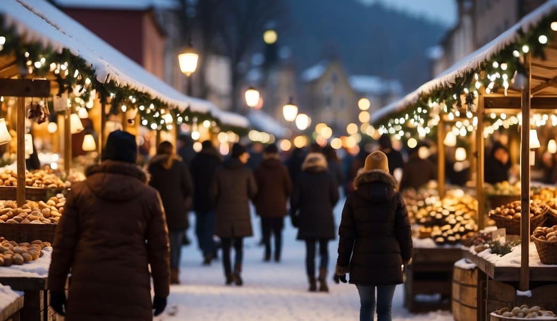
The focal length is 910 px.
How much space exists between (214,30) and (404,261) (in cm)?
3703

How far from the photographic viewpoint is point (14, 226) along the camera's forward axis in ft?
29.0

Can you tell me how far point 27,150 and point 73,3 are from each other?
22.1m

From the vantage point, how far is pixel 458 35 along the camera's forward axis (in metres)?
47.2

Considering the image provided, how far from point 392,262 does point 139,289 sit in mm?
2932

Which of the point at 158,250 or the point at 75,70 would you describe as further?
the point at 75,70

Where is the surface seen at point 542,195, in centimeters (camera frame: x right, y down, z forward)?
(346, 46, 1211)

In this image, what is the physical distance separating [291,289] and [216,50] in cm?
3474

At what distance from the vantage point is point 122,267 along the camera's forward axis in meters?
5.74

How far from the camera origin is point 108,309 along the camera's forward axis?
5.68 meters

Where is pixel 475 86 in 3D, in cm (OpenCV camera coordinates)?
(184, -69, 861)

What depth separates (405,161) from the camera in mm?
19880

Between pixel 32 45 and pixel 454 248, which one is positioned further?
pixel 454 248

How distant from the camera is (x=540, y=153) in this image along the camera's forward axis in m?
22.9

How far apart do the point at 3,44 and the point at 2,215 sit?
316cm

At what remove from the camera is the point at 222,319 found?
36.4 ft

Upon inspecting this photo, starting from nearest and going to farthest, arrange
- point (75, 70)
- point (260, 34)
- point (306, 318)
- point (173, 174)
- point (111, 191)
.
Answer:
point (111, 191), point (75, 70), point (306, 318), point (173, 174), point (260, 34)

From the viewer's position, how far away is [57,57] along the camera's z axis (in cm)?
741

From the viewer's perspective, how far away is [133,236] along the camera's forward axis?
5.79 m

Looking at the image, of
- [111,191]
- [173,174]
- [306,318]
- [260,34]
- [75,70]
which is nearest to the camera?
[111,191]

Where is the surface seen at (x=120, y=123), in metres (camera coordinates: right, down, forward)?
(-3.16, -0.74, 18.13)

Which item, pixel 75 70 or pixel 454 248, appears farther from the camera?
pixel 454 248

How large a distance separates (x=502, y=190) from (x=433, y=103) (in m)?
4.13
